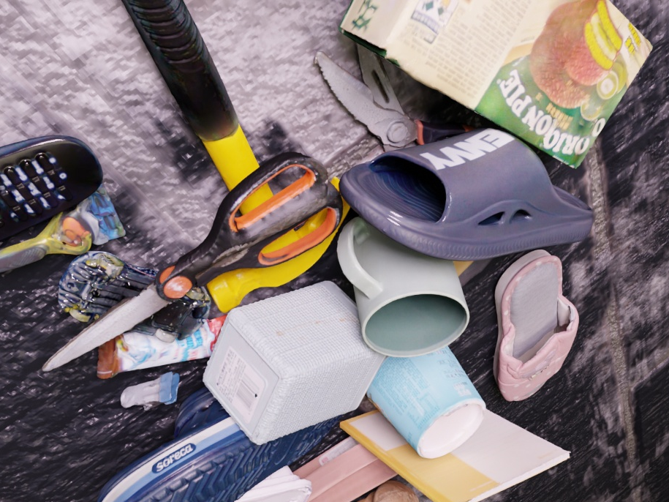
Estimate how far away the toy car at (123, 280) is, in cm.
47.2
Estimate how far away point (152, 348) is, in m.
0.51
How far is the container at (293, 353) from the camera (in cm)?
53.9
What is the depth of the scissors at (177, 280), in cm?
46.3
